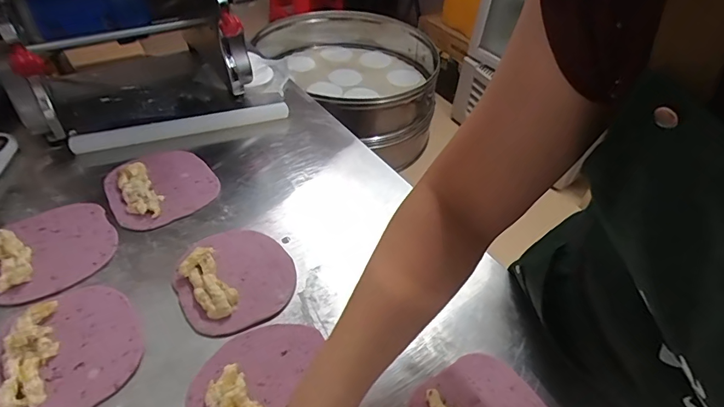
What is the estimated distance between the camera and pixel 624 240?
28.1 centimetres

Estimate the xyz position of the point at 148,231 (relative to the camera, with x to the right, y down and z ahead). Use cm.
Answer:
(-26.7, 3.4, 54.6)

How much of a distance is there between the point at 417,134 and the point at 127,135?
70.3 centimetres

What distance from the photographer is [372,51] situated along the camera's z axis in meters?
1.356

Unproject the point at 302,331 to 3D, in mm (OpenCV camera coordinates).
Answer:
(-64, 136, 466)

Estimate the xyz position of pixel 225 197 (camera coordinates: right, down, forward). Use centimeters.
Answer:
(-18.8, -0.8, 60.2)

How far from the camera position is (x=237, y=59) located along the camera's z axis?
0.715 m

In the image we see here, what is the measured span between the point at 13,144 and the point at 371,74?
89.5 centimetres

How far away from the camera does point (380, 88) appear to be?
4.124 feet

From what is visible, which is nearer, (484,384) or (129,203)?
(484,384)

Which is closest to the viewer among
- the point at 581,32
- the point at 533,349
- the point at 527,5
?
the point at 581,32

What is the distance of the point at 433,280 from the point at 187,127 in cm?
51.1

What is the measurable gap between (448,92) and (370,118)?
126.0cm

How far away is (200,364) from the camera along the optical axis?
44.4 cm

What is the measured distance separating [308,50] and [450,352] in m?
1.080

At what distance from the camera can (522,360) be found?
462 millimetres

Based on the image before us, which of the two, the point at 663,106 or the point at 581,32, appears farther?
the point at 581,32

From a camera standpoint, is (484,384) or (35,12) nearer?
(484,384)

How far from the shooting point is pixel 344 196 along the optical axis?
2.107 feet

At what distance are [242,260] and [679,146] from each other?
440mm

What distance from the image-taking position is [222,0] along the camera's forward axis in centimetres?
63.0

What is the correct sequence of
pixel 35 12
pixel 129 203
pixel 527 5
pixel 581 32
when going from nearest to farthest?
pixel 581 32, pixel 527 5, pixel 129 203, pixel 35 12

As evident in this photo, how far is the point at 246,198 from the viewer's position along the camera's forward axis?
606 millimetres
